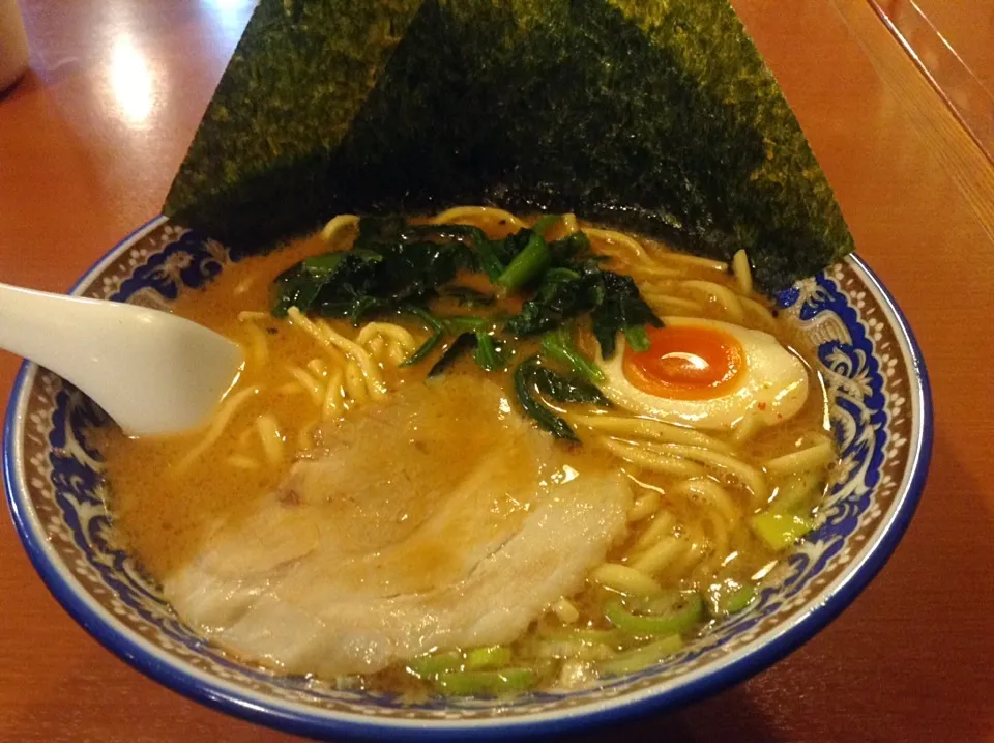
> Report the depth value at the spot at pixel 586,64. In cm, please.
33.9 centimetres
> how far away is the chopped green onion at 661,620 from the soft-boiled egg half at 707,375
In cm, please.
7.5 centimetres
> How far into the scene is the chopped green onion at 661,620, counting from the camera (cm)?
25.1 centimetres
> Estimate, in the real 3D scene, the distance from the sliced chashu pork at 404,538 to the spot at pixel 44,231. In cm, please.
18.6 centimetres
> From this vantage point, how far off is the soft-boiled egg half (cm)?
30.4 centimetres
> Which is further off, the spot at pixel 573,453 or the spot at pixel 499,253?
the spot at pixel 499,253
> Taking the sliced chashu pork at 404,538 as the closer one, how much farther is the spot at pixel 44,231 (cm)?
11.4 centimetres
